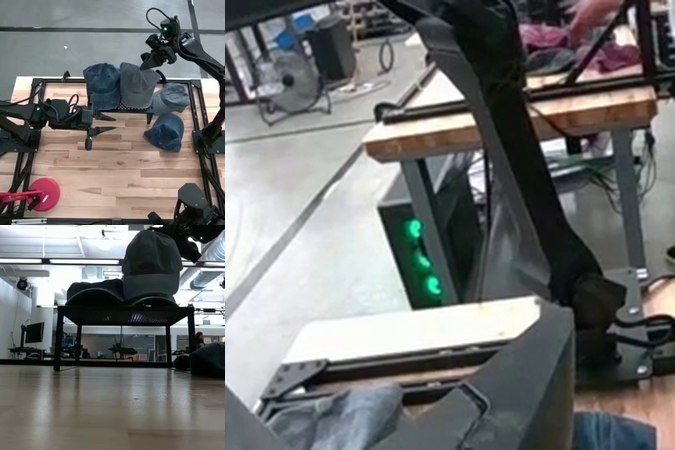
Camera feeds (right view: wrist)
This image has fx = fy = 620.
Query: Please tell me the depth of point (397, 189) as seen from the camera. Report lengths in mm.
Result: It's 2277 millimeters away.
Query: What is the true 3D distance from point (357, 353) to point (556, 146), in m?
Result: They're about 2.311 meters apart.
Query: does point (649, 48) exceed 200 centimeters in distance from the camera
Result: no
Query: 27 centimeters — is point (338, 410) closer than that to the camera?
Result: no
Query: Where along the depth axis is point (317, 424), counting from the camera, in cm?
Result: That's 66.1 centimeters.
